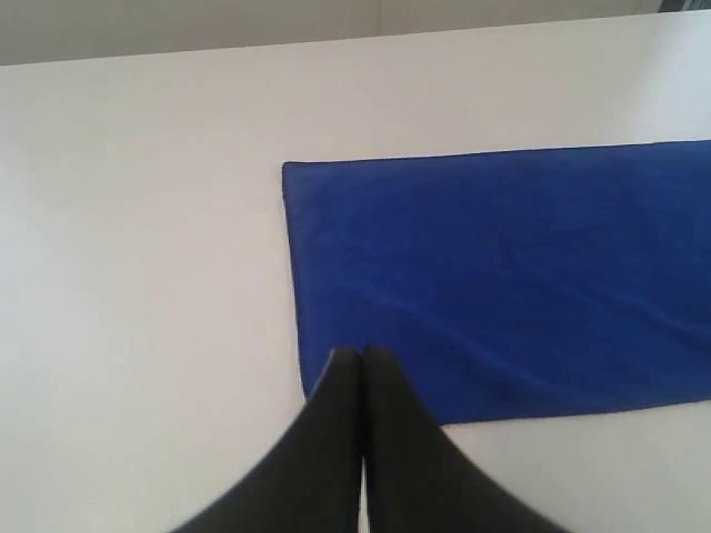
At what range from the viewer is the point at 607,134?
24.11 inches

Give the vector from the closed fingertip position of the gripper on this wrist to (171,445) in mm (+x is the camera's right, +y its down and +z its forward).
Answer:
(-124, 105, 251)

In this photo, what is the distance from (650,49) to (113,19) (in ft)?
2.506

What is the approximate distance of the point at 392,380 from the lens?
0.329ft

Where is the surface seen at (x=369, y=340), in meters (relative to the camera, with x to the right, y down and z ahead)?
(0.012, 0.076, 0.422)

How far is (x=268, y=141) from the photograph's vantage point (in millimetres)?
602

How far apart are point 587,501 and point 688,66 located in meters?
0.614

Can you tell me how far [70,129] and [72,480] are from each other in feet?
1.328

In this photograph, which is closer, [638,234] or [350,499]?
[350,499]

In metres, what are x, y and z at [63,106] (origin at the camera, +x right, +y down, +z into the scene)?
(-0.339, -0.159, 0.646)

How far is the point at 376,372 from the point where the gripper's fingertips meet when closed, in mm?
18

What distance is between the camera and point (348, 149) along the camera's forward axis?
1.946 ft

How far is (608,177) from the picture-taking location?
55.2 cm

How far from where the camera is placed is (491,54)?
2.406ft

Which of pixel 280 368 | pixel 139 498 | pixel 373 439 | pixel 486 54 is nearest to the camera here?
pixel 373 439

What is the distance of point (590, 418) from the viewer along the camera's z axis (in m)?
0.388

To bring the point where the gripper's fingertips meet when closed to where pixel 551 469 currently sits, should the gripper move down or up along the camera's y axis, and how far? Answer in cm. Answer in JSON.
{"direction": "down", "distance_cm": 11.7}

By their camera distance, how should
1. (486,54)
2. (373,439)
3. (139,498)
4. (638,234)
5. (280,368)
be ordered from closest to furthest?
(373,439) → (139,498) → (280,368) → (638,234) → (486,54)

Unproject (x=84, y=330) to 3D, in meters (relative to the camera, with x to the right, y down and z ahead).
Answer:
(-0.211, 0.069, 0.433)

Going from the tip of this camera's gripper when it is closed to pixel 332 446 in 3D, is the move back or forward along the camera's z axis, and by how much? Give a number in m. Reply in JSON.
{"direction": "back", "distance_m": 0.041}

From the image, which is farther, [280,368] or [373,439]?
[280,368]

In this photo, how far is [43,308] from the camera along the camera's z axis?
447 millimetres

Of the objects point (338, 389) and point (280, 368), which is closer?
point (338, 389)

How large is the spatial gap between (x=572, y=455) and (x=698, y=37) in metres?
0.682

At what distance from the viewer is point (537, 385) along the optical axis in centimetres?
39.9

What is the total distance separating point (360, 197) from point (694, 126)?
1.310 feet

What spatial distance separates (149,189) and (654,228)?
0.483m
